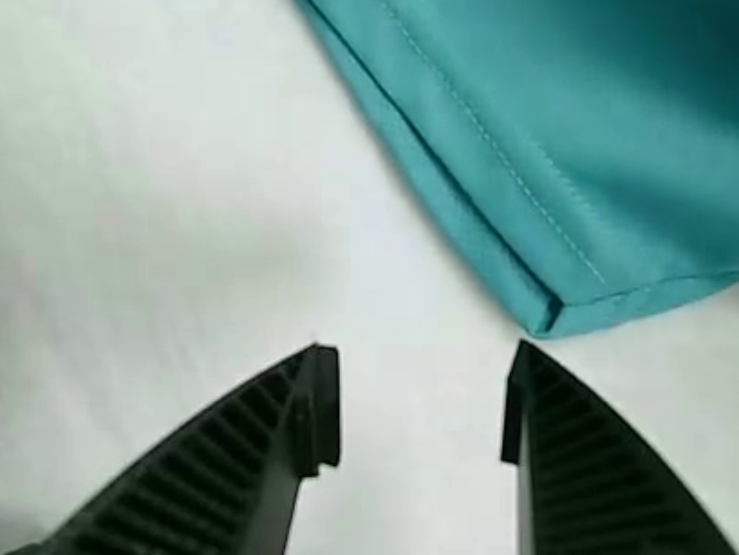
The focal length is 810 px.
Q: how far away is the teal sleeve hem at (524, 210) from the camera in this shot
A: About 0.173 meters.
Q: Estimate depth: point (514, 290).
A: About 0.176 meters.
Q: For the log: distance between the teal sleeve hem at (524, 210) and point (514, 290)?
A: About 0.017 meters.
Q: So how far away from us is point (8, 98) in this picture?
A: About 0.186 meters.
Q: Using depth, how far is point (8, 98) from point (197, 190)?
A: About 0.048 meters.
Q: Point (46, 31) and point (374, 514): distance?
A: About 0.132 meters.
